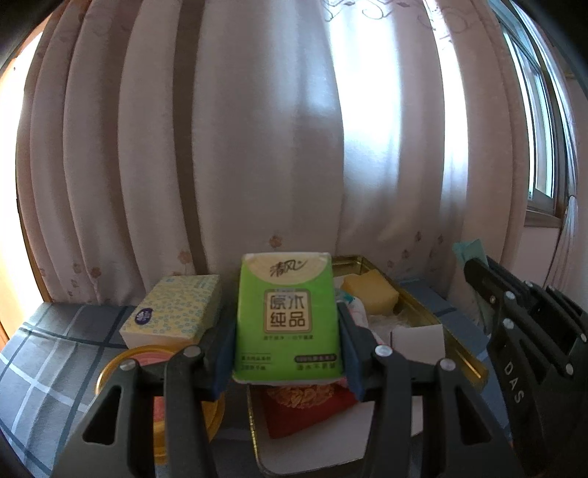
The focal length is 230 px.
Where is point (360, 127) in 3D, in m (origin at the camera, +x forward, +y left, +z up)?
(0.260, -0.098, 0.168)

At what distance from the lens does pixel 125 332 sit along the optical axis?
0.178 m

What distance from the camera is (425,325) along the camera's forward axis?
0.688 ft

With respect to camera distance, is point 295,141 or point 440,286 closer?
point 295,141

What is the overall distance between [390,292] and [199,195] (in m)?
0.269

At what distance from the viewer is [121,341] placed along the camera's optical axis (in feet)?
0.719

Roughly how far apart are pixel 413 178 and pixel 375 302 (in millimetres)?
194

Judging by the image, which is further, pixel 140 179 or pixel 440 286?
pixel 440 286

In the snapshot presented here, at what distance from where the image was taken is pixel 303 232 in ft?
1.041

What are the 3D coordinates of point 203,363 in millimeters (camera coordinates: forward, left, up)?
(71, 31, -41)

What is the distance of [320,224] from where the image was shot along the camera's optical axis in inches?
12.38

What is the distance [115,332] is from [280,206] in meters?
0.294

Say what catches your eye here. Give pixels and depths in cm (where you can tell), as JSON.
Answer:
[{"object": "checked cover", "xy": [47, 360]}, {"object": "green tissue pack", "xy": [288, 316], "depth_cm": 9.7}, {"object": "gold tin", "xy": [461, 353], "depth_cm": 15.1}, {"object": "curtain", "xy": [257, 128], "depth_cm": 23.9}]

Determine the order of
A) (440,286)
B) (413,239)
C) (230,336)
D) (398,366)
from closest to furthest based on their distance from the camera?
(398,366)
(230,336)
(413,239)
(440,286)

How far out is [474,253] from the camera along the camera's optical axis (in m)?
0.116

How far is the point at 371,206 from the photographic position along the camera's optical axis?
0.311 meters

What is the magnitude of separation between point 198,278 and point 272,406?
19.7 centimetres

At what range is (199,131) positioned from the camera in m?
0.227
